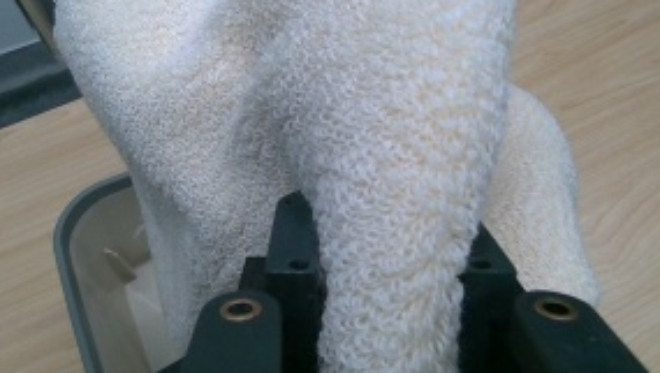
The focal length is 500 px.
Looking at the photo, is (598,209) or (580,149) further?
(580,149)

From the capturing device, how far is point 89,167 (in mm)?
428

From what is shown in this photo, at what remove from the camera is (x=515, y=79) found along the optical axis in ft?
1.566

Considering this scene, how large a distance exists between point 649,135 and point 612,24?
14.6 centimetres

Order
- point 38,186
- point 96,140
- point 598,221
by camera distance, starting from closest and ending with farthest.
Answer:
point 598,221 < point 38,186 < point 96,140

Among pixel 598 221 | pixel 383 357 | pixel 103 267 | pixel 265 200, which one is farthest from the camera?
pixel 598 221

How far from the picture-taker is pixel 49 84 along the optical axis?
1349mm

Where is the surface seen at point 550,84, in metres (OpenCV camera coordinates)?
(0.203, -0.094, 0.472)

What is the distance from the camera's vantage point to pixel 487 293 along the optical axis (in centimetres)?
7.8

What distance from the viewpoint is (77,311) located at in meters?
0.259

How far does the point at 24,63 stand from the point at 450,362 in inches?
64.19

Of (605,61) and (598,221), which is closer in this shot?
(598,221)

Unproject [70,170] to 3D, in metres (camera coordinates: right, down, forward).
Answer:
(-0.226, -0.014, 0.427)

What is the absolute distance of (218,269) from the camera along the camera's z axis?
117 millimetres

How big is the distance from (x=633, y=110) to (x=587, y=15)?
13.2 cm

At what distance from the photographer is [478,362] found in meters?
0.080

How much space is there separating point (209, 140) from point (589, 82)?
1.500 ft

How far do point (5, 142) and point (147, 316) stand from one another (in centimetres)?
23.4

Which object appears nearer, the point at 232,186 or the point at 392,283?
the point at 392,283

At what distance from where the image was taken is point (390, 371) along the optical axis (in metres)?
0.074

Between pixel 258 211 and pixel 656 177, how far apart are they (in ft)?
1.349

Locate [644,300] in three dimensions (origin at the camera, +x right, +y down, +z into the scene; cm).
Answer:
(21.9, 7.9, 35.3)

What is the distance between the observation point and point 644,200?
40.0cm
